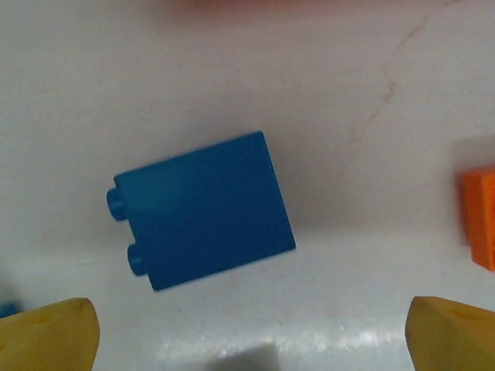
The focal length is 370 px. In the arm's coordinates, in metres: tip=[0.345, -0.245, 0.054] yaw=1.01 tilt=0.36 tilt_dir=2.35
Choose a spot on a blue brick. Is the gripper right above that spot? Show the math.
Blue brick: pixel (202, 212)
Spot straight below the gripper: (242, 270)
Error right in the picture ≈ -0.012 m
Error up in the picture ≈ 0.027 m
Picture right, in the arm's axes = (cos(yaw), sin(yaw)) = (cos(1.01), sin(1.01)) = (0.532, 0.847)
Picture up, in the arm's axes = (-sin(yaw), cos(yaw)) = (-0.847, 0.532)
Move = error right × picture right + error up × picture up = -0.012 × (0.532, 0.847) + 0.027 × (-0.847, 0.532) = (-0.029, 0.004) m
Target = tip + move = (0.345, -0.245) + (-0.029, 0.004) = (0.316, -0.241) m
Length of the move = √((-0.029)² + 0.004²) = 0.029 m
Lined up (within 0.02 m)? 0.029 ≥ 0.02, so no
